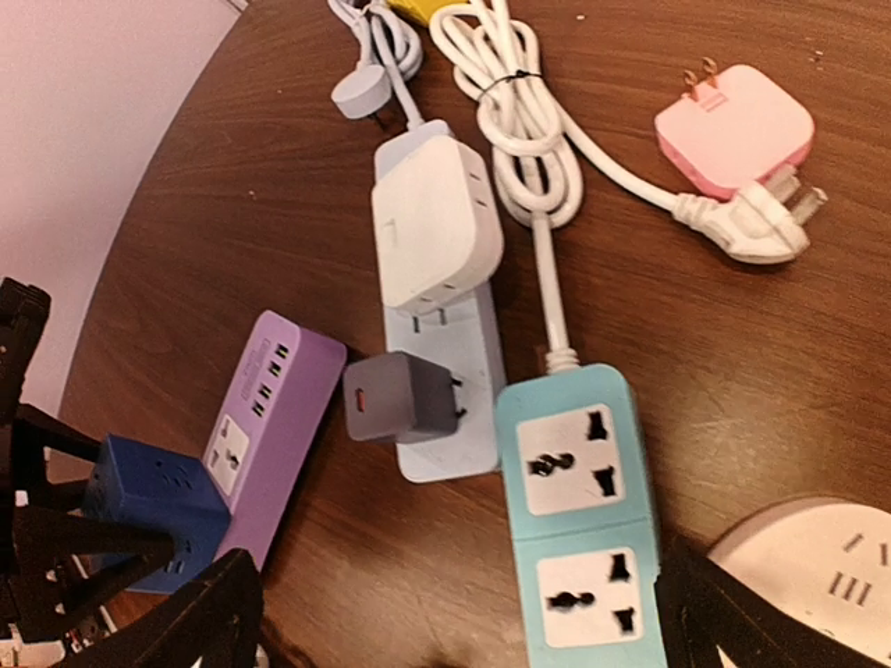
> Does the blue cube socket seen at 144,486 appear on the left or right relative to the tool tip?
Left, no doubt.
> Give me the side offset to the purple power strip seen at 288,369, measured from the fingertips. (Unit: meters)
Approximately 0.079 m left.
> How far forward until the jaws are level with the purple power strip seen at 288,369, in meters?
0.126 m along the approach axis.
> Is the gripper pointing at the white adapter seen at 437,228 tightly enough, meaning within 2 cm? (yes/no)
No.
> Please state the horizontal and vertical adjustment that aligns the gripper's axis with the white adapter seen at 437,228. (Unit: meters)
Move the gripper 0.007 m left and 0.052 m up.
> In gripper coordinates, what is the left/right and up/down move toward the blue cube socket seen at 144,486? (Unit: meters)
Shift 0.142 m left and 0.048 m down.
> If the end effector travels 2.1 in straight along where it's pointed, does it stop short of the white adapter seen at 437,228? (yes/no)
Yes.
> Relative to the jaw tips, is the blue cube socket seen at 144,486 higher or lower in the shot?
The blue cube socket seen at 144,486 is higher in the shot.
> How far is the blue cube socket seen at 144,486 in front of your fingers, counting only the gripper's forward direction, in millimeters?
Roughly 69 mm.
